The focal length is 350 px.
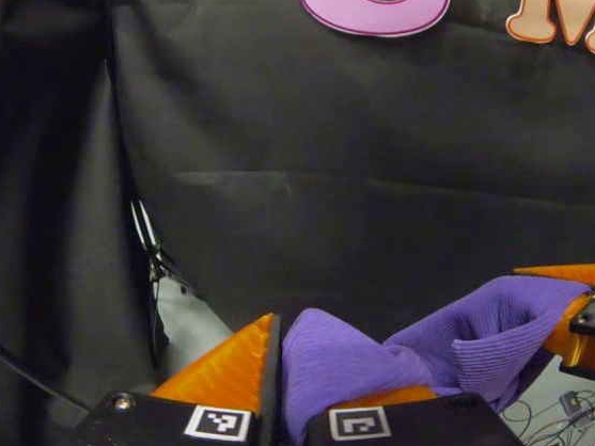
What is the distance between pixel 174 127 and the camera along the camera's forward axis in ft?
1.80

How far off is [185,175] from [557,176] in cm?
72.2

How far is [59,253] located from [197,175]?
11.95 inches

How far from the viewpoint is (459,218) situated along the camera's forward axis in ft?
1.99

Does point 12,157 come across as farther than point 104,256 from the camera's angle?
No

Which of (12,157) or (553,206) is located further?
(553,206)

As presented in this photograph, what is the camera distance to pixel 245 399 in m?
0.09

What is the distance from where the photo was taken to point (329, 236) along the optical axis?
0.66 meters

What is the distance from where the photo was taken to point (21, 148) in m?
0.35

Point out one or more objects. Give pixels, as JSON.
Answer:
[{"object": "purple ribbed garment", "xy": [460, 336]}]

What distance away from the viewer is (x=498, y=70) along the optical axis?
0.41 metres

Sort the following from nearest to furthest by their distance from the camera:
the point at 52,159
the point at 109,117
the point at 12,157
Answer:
the point at 12,157
the point at 52,159
the point at 109,117

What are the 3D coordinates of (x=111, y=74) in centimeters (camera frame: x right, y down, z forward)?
(-33.0, -28.0, 47.8)

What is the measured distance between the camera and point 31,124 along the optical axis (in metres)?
0.35

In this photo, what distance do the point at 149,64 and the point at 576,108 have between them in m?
0.76

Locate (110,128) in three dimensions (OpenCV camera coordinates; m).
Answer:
(-0.335, -0.177, 0.520)

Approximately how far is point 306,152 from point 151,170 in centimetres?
30.8

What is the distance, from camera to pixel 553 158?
0.49 metres
